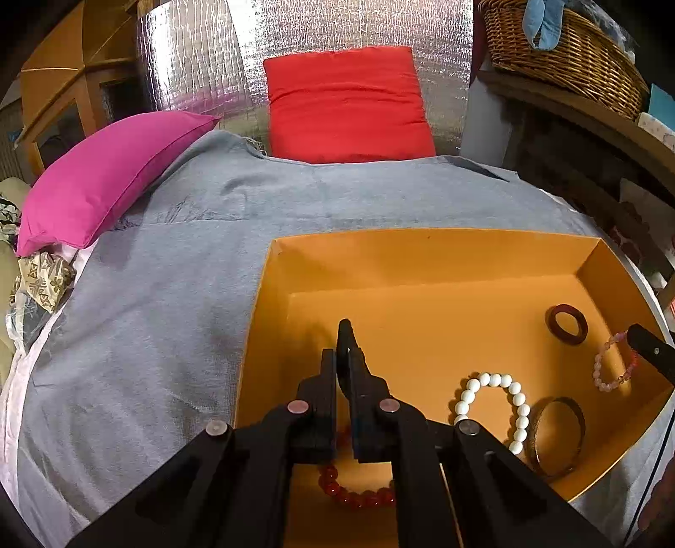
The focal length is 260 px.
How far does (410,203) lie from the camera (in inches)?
13.06

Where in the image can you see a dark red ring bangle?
(567, 324)

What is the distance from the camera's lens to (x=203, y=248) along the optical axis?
0.285 m

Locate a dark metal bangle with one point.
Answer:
(557, 438)

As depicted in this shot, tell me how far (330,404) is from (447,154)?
3.017 ft

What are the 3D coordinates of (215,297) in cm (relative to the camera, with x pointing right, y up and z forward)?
(-11.9, -0.8, 23.5)

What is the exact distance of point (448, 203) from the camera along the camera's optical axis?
1.096 feet

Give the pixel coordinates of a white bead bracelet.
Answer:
(494, 379)

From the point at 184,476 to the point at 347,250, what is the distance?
6.90 inches

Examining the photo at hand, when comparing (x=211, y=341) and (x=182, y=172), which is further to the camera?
(x=182, y=172)

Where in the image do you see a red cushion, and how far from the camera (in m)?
[346, 106], 0.500 m

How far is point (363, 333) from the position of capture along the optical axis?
19.6cm

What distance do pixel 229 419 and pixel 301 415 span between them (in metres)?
0.121

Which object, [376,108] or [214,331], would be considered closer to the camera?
[214,331]

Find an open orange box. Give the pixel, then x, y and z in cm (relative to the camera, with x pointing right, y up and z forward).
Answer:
(422, 248), at (6.6, 3.2, 19.4)

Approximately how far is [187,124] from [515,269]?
0.550 m

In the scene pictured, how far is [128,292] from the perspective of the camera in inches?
9.71

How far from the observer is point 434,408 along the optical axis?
15.0cm

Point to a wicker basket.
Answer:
(561, 51)

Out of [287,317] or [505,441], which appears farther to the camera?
[287,317]

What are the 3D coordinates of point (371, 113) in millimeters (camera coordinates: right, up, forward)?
(80, 413, 503)

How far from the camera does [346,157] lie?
50.9 cm

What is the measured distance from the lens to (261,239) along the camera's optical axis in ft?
0.961
